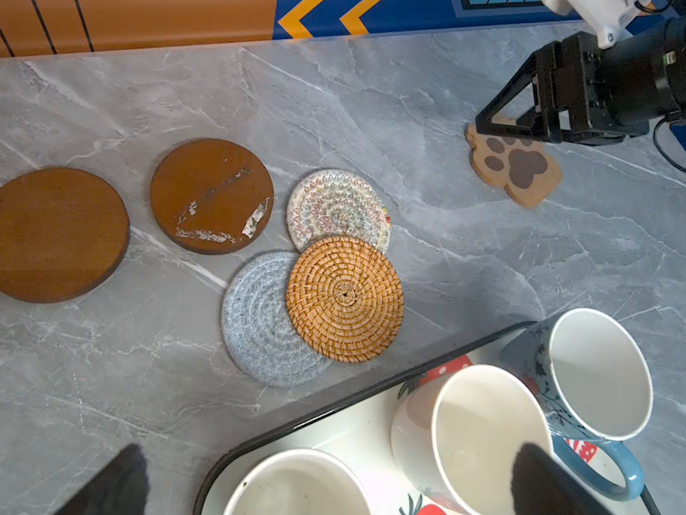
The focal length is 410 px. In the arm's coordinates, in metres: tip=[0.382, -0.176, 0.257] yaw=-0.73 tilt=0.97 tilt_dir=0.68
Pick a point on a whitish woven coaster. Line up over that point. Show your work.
Whitish woven coaster: at (336, 204)
Spot straight below the gripper: (266, 471)
Gap right in the image ≈ 0.065 m
Gap up in the image ≈ 0.219 m
Image right, in the arm's axes = (cos(yaw), sin(yaw)) = (cos(-0.73), sin(-0.73)) = (0.745, -0.667)
Image up, in the arm's axes = (-sin(yaw), cos(yaw)) = (0.667, 0.745)
Move = gap right · image right + gap up · image up = 0.065 · (0.745, -0.667) + 0.219 · (0.667, 0.745) = (0.194, 0.120) m
Goal = tip + move = (0.382, -0.176) + (0.194, 0.120) = (0.576, -0.056) m
Distance to move = √(0.194² + 0.120²) = 0.228 m
Lined up to begin with (within 0.02 m)? 0.228 ≥ 0.02, so no
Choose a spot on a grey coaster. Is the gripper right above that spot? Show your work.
Grey coaster: at (268, 348)
Spot straight below the gripper: (266, 471)
Gap right in the image ≈ 0.006 m
Gap up in the image ≈ 0.083 m
Image right, in the arm's axes = (cos(yaw), sin(yaw)) = (cos(-0.73), sin(-0.73)) = (0.745, -0.667)
Image up, in the arm's axes = (-sin(yaw), cos(yaw)) = (0.667, 0.745)
Move = gap right · image right + gap up · image up = 0.006 · (0.745, -0.667) + 0.083 · (0.667, 0.745) = (0.060, 0.058) m
Goal = tip + move = (0.382, -0.176) + (0.060, 0.058) = (0.442, -0.118) m
Distance to move = √(0.060² + 0.058²) = 0.083 m
Lined up (within 0.02 m)? 0.083 ≥ 0.02, so no
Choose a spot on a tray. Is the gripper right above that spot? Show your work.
Tray: at (348, 429)
Spot straight below the gripper: (266, 471)
Gap right in the image ≈ 0.074 m
Gap up in the image ≈ 0.026 m
Image right, in the arm's axes = (cos(yaw), sin(yaw)) = (cos(-0.73), sin(-0.73)) = (0.745, -0.667)
Image up, in the arm's axes = (-sin(yaw), cos(yaw)) = (0.667, 0.745)
Move = gap right · image right + gap up · image up = 0.074 · (0.745, -0.667) + 0.026 · (0.667, 0.745) = (0.072, -0.030) m
Goal = tip + move = (0.382, -0.176) + (0.072, -0.030) = (0.454, -0.206) m
Distance to move = √(0.072² + (-0.030)²) = 0.078 m
Lined up (within 0.02 m)? 0.078 ≥ 0.02, so no
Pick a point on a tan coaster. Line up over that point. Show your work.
Tan coaster: at (49, 227)
Spot straight below the gripper: (266, 471)
Gap right in the image ≈ -0.173 m
Gap up in the image ≈ 0.162 m
Image right, in the arm's axes = (cos(yaw), sin(yaw)) = (cos(-0.73), sin(-0.73)) = (0.745, -0.667)
Image up, in the arm's axes = (-sin(yaw), cos(yaw)) = (0.667, 0.745)
Move = gap right · image right + gap up · image up = -0.173 · (0.745, -0.667) + 0.162 · (0.667, 0.745) = (-0.021, 0.236) m
Goal = tip + move = (0.382, -0.176) + (-0.021, 0.236) = (0.361, 0.060) m
Distance to move = √((-0.021)² + 0.236²) = 0.237 m
Lined up to begin with (within 0.02 m)? 0.237 ≥ 0.02, so no
